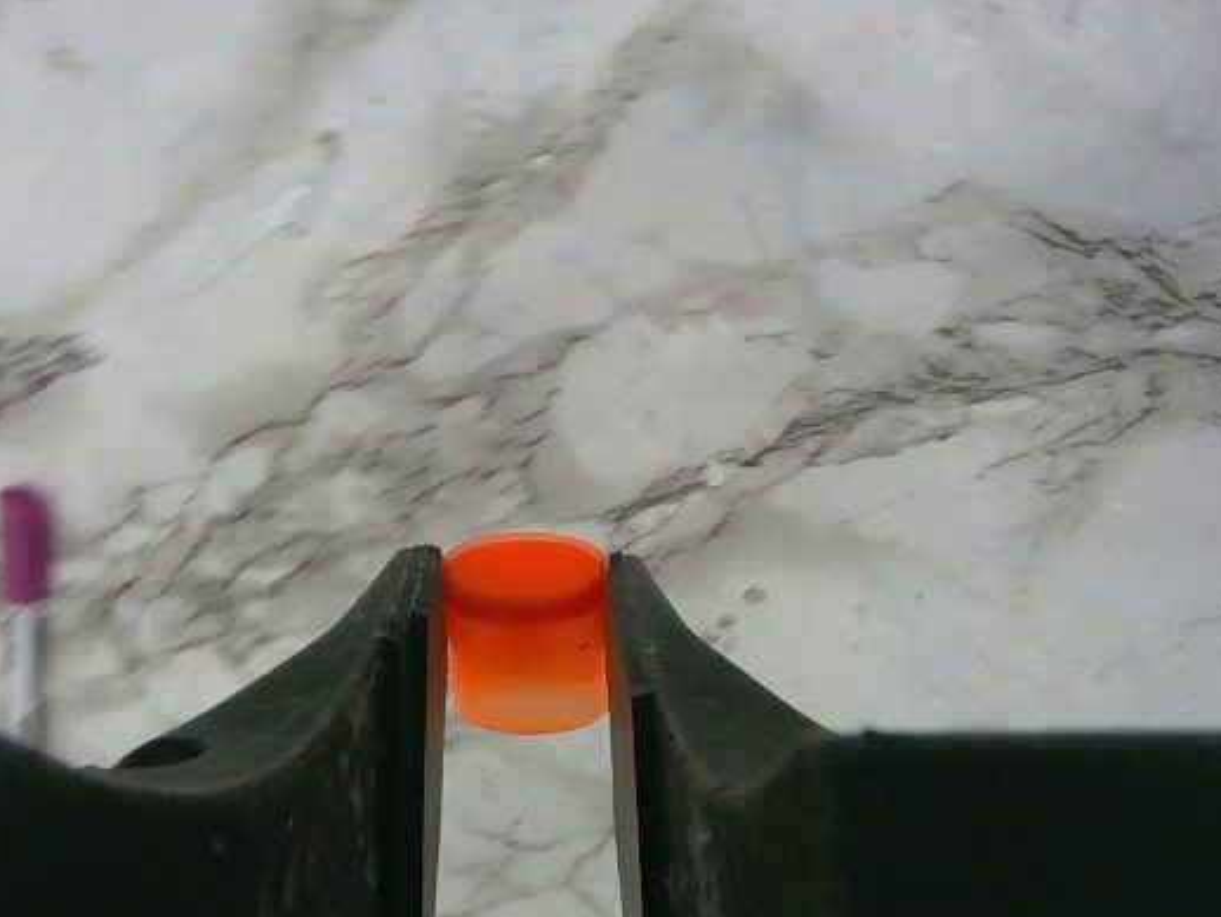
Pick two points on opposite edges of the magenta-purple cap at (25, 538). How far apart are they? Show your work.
True span ≈ 4.0 cm
Endpoints: (23, 486), (29, 601)
Span in the image = sqrt((29 - 23)^2 + (601 - 486)^2) = 115 px
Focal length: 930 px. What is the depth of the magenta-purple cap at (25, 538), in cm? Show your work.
Depth = focal length * true span / span in the image = 930 * 4.0 / 115 = 32.3 cm
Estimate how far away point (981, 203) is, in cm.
21.1
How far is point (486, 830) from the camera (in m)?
0.308
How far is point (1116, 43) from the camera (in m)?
0.195
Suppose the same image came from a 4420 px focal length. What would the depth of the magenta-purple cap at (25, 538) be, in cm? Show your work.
Depth = focal length * true span / span in the image = 4420 * 4.0 / 115 = 153.7 cm
